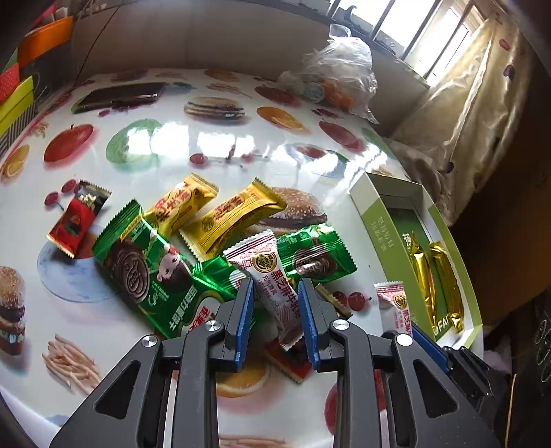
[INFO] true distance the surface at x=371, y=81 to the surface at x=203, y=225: 0.44m
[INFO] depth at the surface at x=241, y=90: 0.33m
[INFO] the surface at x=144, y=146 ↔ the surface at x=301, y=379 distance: 0.27m
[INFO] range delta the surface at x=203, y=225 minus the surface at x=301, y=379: 0.03m
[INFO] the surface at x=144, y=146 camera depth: 0.19m
